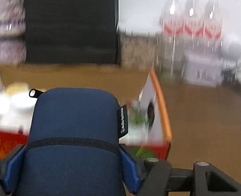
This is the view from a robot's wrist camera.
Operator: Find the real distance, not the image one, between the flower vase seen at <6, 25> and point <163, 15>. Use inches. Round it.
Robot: It comes to 18 inches.
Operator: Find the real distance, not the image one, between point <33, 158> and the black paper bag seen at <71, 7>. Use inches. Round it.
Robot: It comes to 21 inches.
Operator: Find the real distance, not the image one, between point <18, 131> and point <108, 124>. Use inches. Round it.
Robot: It comes to 7 inches.
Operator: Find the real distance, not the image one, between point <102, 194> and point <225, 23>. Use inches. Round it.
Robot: It comes to 28 inches.
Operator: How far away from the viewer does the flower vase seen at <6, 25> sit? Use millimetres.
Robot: 580 millimetres or so.
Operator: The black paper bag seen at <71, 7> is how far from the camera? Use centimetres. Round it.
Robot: Close to 56 centimetres.
